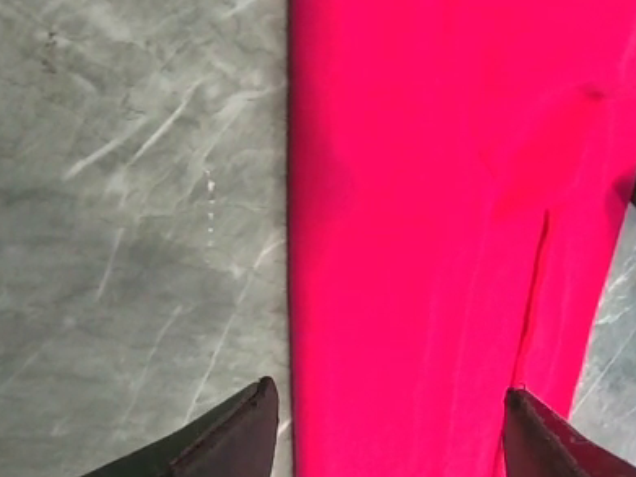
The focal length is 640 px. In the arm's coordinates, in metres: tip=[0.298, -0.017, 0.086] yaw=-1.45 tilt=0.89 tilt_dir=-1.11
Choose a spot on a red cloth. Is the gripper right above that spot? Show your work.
Red cloth: at (479, 67)
Going straight down, the gripper lands at: (201, 282)
Gap right in the picture: about 0.119 m
Gap up in the picture: about 0.043 m
Picture right, in the arm's axes = (cos(yaw), sin(yaw)) = (cos(-1.45), sin(-1.45)) = (0.121, -0.993)
Picture up, in the arm's axes = (-sin(yaw), cos(yaw)) = (0.993, 0.121)
Move = gap right * picture right + gap up * picture up = 0.119 * (0.121, -0.993) + 0.043 * (0.993, 0.121) = (0.057, -0.113) m
Target = tip + move = (0.298, -0.017) + (0.057, -0.113) = (0.355, -0.130) m
Distance to move = sqrt(0.057^2 + (-0.113)^2) = 0.127 m
Lined up (within 0.02 m)? 0.127 >= 0.02, so no
